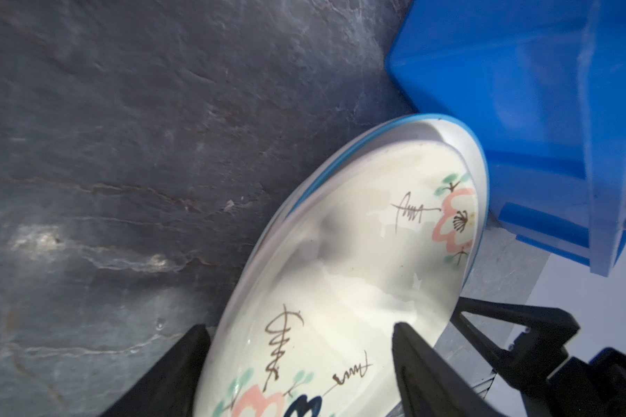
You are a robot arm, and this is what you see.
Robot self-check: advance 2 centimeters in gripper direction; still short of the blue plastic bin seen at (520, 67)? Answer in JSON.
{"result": true}
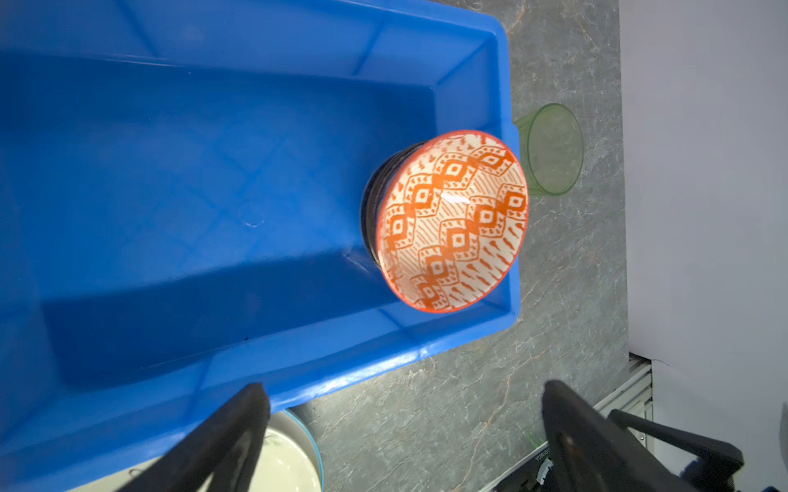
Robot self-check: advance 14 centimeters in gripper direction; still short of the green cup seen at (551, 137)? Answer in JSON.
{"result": true}
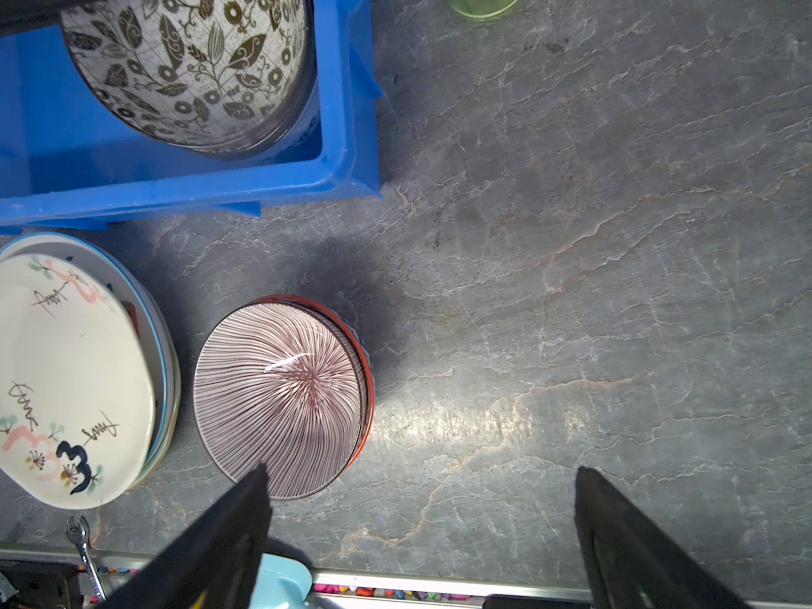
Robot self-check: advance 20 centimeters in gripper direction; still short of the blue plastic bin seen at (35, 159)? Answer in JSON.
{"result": true}
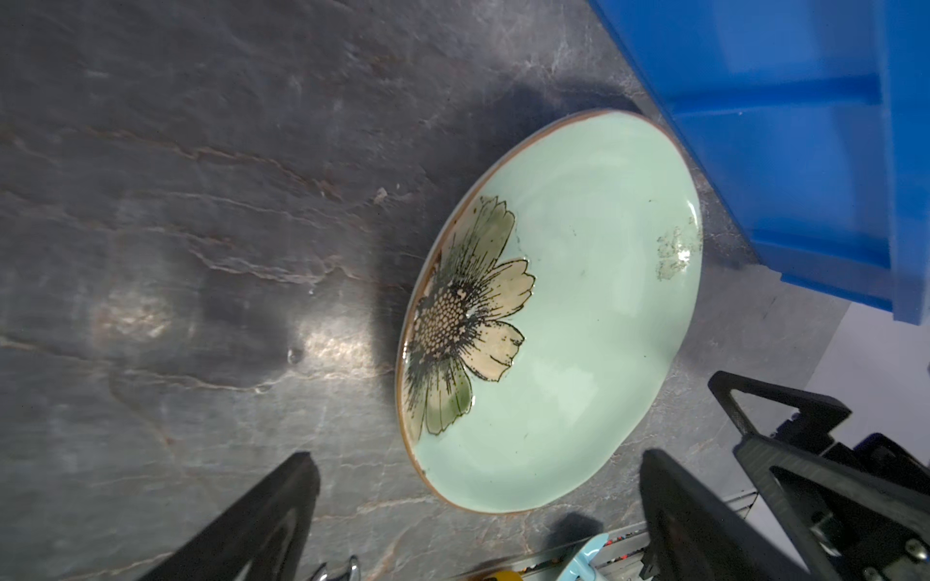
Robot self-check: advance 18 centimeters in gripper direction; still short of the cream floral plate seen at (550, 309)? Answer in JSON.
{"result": false}
